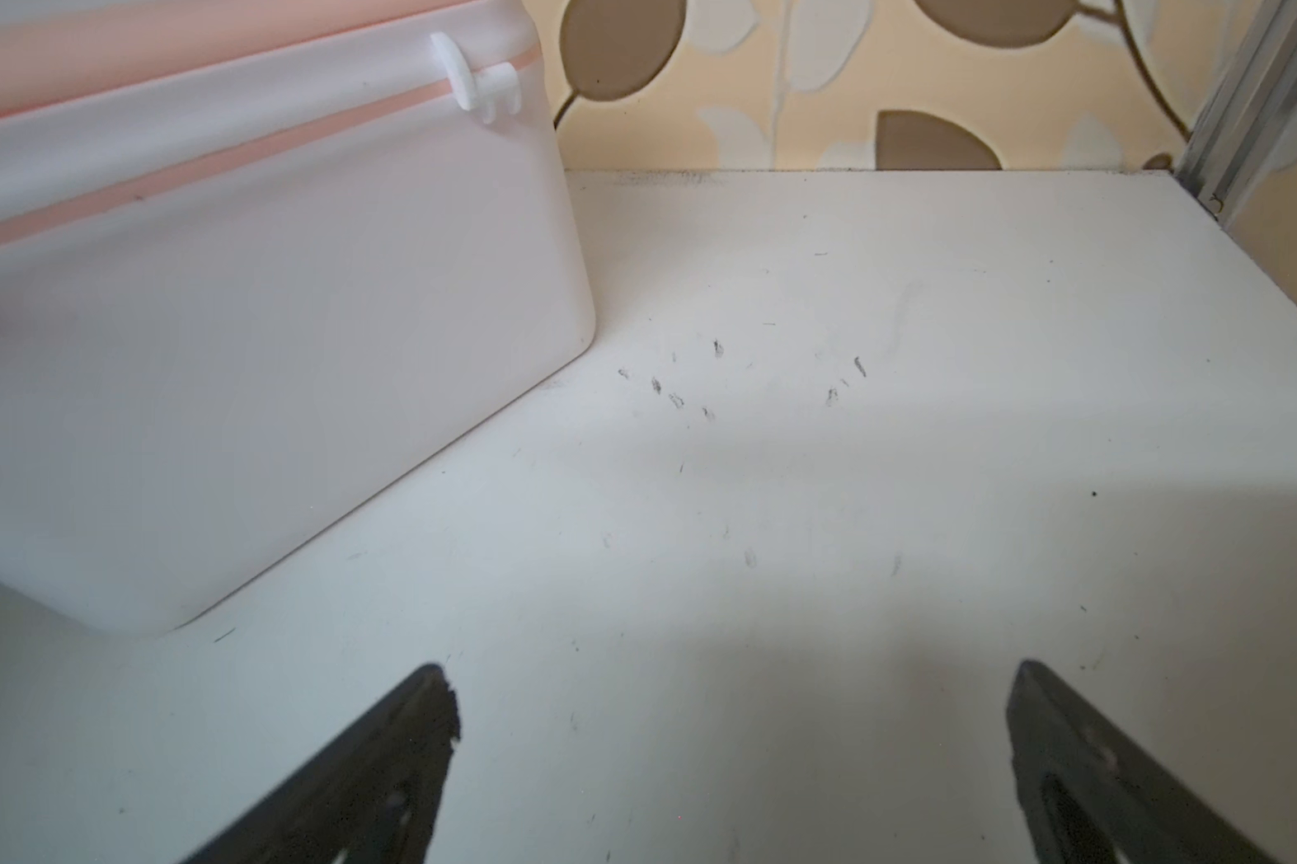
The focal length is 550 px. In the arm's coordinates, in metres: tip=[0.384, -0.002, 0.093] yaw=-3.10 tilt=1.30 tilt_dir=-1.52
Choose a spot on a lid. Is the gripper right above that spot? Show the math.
Lid: pixel (151, 19)
Where the gripper would land: (737, 825)
Gap right in the picture ≈ -0.138 m
Gap up in the picture ≈ 0.119 m
Picture right, in the arm's axes = (cos(yaw), sin(yaw)) = (cos(-3.10), sin(-3.10)) = (-0.999, -0.042)
Picture up, in the arm's axes = (-sin(yaw), cos(yaw)) = (0.042, -0.999)
Move = gap right · picture right + gap up · picture up = -0.138 · (-0.999, -0.042) + 0.119 · (0.042, -0.999) = (0.143, -0.113) m
Goal = tip + move = (0.384, -0.002) + (0.143, -0.113) = (0.527, -0.115) m
Distance to move = √(0.143² + (-0.113)²) = 0.182 m
Lined up (within 0.02 m)? 0.182 ≥ 0.02, so no
